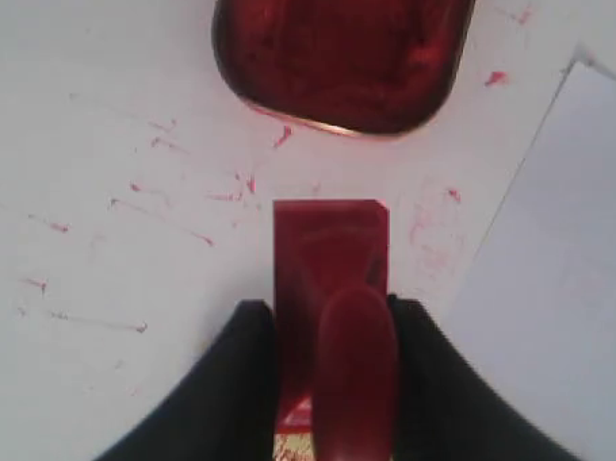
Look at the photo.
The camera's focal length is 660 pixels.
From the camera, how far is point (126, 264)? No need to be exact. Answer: 250 millimetres
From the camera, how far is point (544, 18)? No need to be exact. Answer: 238 millimetres
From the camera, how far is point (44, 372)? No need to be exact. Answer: 256 millimetres
